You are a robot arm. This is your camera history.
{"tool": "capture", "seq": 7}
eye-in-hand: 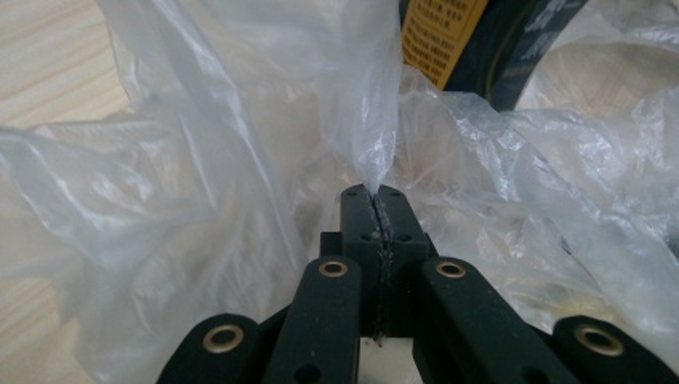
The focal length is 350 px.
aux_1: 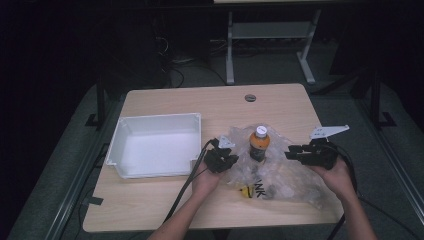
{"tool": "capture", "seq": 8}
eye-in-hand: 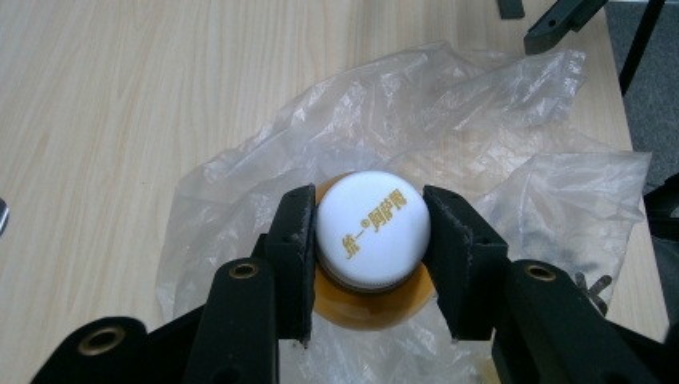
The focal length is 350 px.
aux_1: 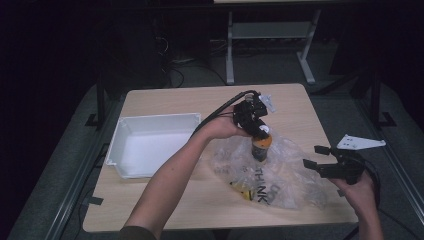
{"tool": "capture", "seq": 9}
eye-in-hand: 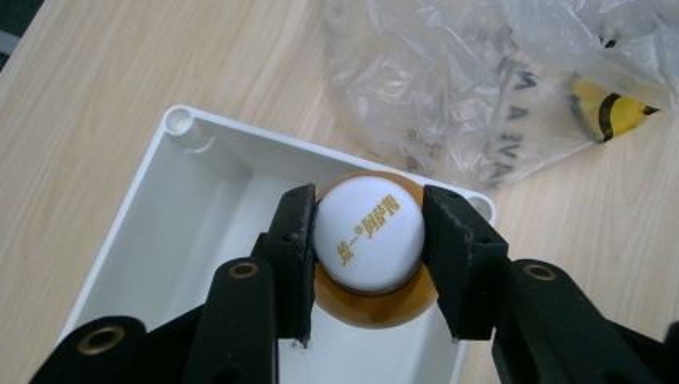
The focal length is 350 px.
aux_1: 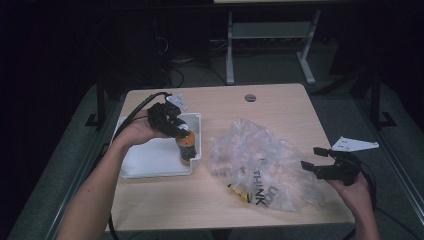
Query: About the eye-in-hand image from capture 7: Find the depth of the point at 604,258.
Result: Looks like 5.1 inches.
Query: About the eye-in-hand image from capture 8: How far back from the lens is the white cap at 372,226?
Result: About 3.6 inches from the camera.
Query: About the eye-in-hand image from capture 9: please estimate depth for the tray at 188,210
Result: Approximately 9.5 inches.
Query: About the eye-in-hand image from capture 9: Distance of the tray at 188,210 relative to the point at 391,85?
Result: 6.3 inches or so.
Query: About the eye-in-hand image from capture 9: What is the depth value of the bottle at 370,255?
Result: 3.5 inches, roughly.
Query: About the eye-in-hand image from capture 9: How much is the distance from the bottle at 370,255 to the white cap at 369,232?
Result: approx 0.2 inches
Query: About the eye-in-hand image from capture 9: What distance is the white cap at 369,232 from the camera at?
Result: I'd say 3.6 inches.
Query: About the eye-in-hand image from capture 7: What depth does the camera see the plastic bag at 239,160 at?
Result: 5.9 inches or so.
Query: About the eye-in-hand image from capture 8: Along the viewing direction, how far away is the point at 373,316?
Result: That's 3.9 inches.
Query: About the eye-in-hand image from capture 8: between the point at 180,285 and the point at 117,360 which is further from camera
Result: the point at 180,285
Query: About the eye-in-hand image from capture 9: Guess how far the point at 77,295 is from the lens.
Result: It's about 10.4 inches away.
